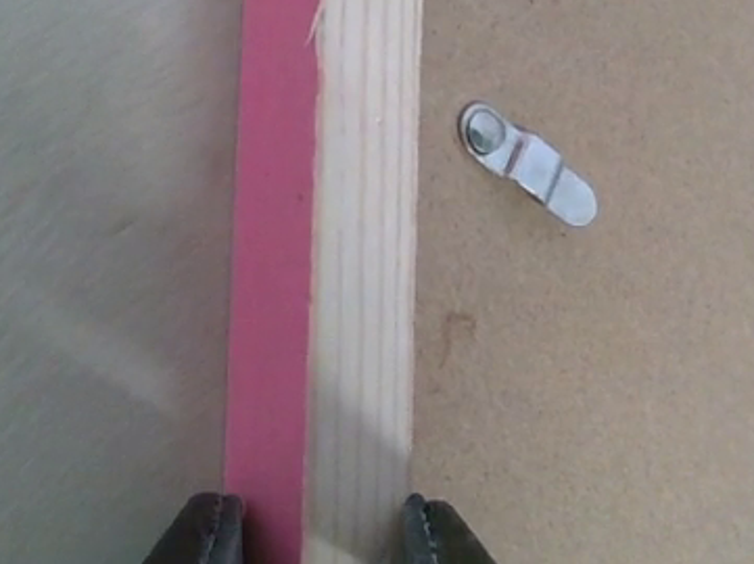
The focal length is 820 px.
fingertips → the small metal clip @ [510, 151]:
6.5 centimetres
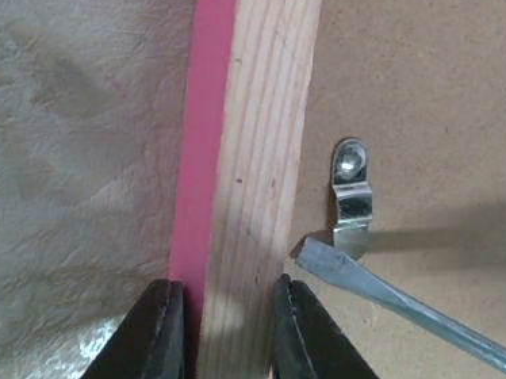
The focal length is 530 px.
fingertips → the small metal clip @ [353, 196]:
3.2 centimetres
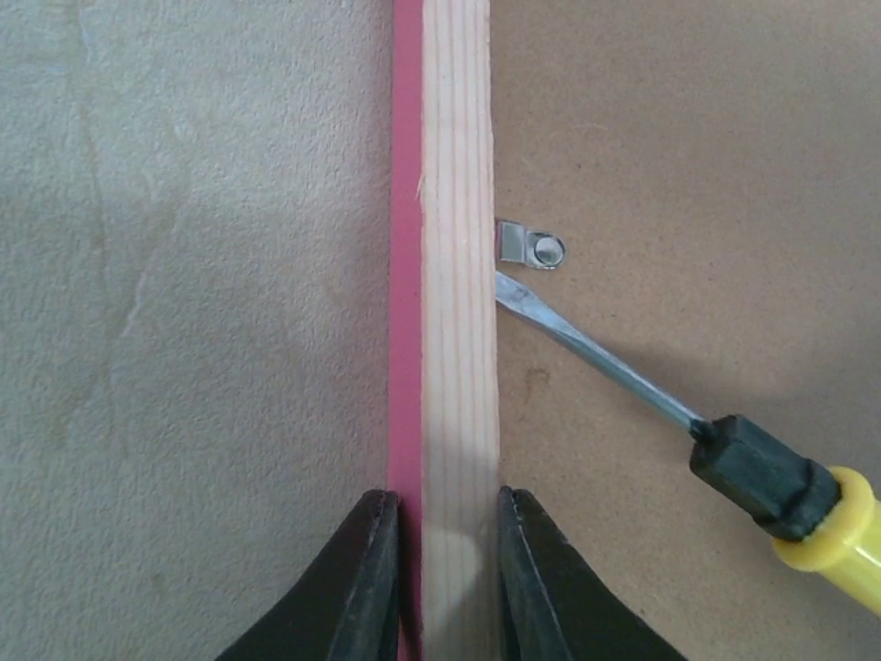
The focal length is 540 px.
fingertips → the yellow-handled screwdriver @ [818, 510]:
6.0 centimetres
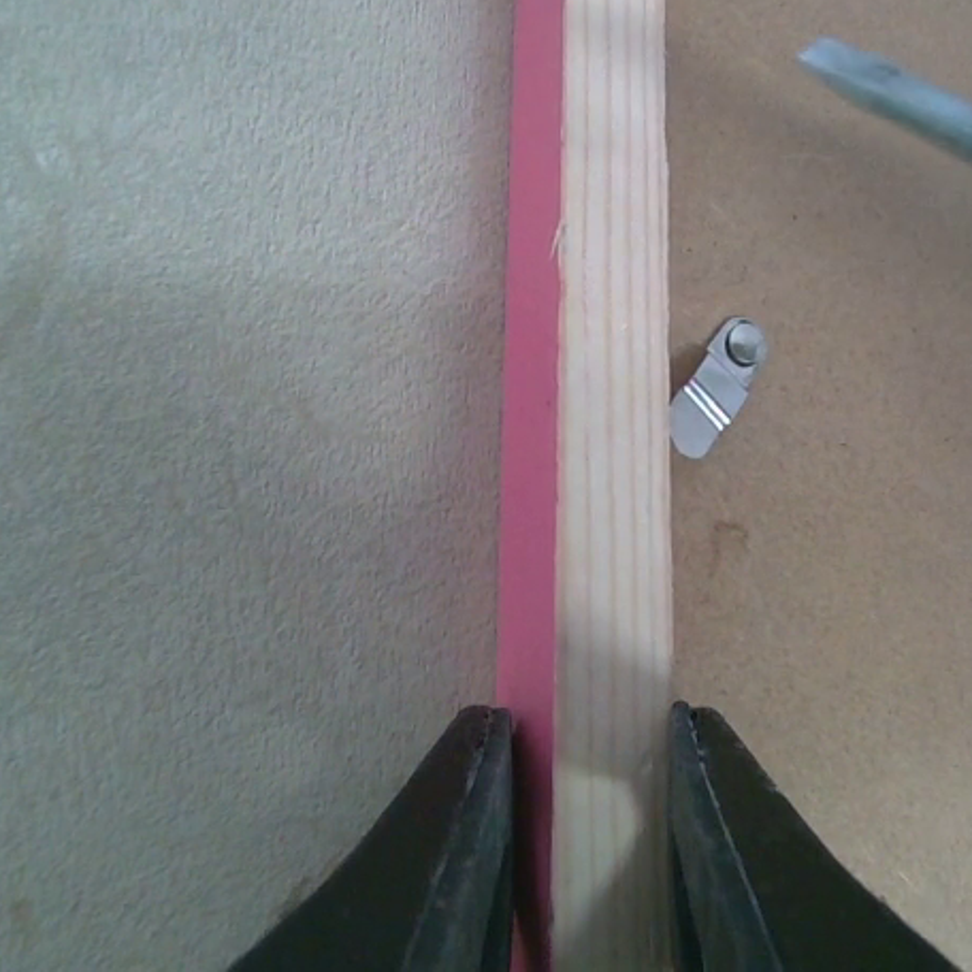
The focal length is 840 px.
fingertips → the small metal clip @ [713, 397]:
4.7 centimetres
